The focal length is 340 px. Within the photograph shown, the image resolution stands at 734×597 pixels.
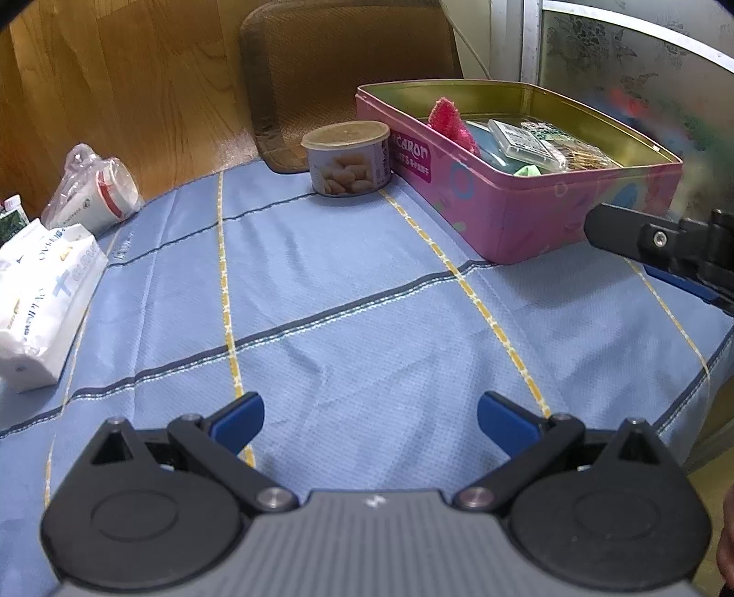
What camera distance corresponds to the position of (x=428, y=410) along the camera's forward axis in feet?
0.545

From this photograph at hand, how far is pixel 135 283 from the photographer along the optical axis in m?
0.253

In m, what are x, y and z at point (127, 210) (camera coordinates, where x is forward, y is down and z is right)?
(0.347, -0.137, -0.327)

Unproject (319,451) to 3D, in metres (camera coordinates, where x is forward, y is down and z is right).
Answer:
(0.155, 0.066, -0.027)

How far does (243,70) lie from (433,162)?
0.348 m

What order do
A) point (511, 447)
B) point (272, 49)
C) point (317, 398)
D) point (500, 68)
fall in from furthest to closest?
point (500, 68)
point (272, 49)
point (317, 398)
point (511, 447)

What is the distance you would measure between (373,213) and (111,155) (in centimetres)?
43.4

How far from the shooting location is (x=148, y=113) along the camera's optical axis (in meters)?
0.352

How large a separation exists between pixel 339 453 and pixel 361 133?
0.273 m

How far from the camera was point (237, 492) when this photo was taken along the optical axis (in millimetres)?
60

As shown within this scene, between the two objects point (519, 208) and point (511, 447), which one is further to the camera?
point (519, 208)

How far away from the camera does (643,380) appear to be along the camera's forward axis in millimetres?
163

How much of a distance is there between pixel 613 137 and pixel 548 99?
5.15 inches

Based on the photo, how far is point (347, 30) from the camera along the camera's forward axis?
0.374 metres

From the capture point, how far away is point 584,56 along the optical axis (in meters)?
0.380

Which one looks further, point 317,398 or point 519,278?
point 519,278

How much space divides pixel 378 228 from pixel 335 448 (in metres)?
0.176

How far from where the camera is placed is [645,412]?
0.149 metres

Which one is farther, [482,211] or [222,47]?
[222,47]

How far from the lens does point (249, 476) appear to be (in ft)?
0.214

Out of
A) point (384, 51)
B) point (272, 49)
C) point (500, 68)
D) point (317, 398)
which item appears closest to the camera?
point (317, 398)

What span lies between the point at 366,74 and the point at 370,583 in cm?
56.7

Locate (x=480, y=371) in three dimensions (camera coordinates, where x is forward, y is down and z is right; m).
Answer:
(0.179, 0.031, 0.057)
